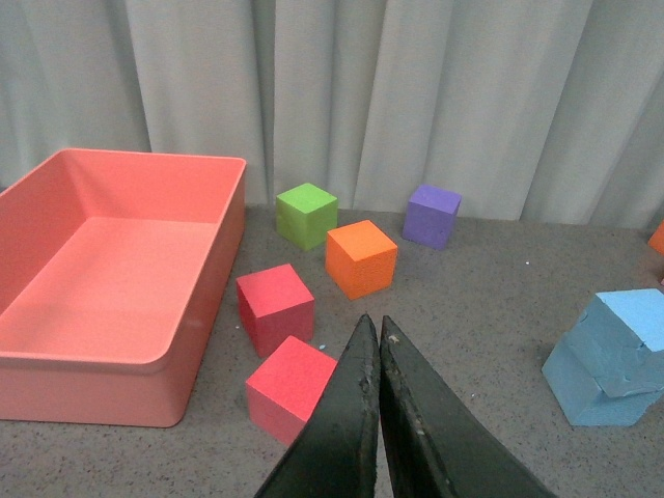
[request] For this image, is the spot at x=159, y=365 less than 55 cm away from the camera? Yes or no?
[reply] Yes.
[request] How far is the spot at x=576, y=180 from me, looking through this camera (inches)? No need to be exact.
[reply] About 24 in.
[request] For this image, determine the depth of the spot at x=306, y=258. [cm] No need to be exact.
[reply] About 55 cm.
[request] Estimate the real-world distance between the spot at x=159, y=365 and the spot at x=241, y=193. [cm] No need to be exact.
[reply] About 28 cm.
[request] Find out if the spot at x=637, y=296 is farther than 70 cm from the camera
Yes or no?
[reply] No.
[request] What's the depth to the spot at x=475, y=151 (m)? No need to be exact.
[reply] About 0.60 m.
